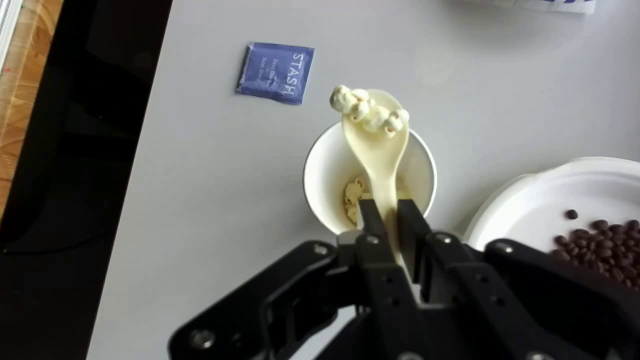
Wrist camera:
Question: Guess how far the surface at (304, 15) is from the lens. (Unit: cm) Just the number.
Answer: 40.5

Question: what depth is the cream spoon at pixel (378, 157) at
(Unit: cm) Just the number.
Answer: 17.6

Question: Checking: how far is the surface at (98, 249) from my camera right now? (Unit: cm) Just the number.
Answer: 121.1

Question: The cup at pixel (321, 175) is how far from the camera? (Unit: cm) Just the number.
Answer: 26.2

